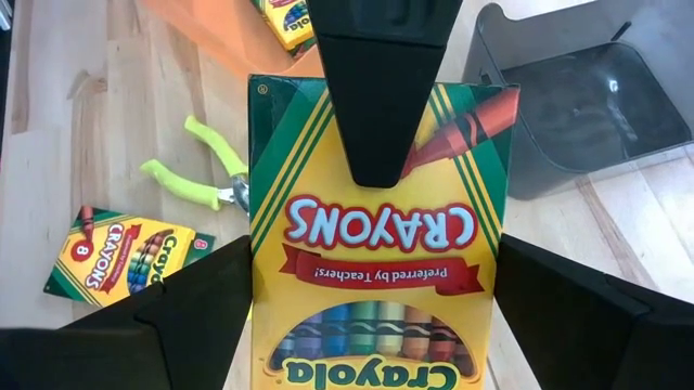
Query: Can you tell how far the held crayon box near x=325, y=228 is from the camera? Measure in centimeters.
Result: 9.2 cm
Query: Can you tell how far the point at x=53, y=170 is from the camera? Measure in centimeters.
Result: 30.7 cm
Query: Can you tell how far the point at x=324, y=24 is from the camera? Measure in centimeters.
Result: 7.4 cm
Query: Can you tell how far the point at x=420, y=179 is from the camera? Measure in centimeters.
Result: 9.1 cm
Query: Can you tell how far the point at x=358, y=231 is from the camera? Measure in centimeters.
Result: 9.2 cm
